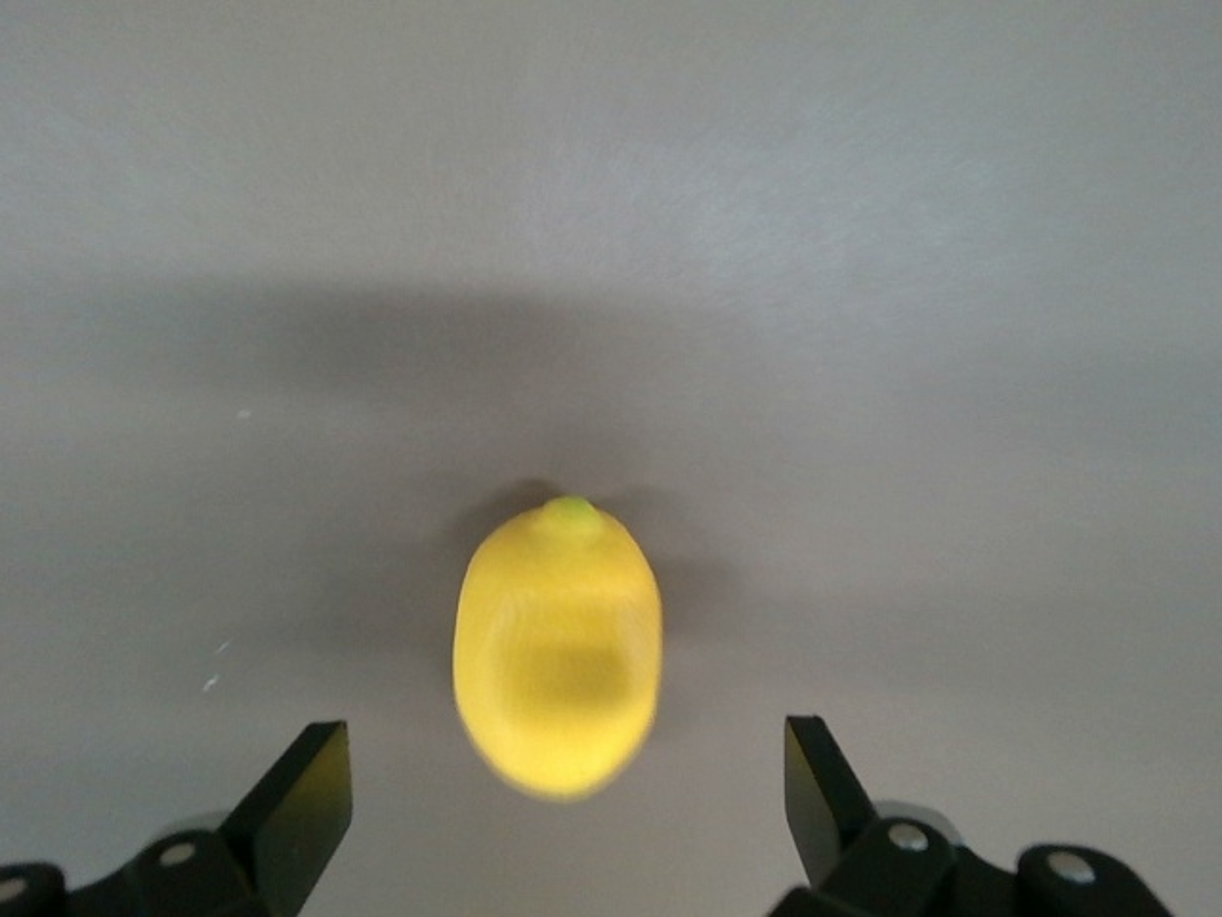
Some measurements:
Q1. So how long's the lemon at pixel 558,631? Answer in cm. Roughly is fine.
A1. About 9 centimetres

Q2. I'm curious how wide the lemon at pixel 558,631 is. Answer in cm. Roughly is fine.
A2. About 6 centimetres

Q3. Quick one: depth of the lemon at pixel 558,631? Answer in cm. Roughly is fine.
A3. About 20 centimetres

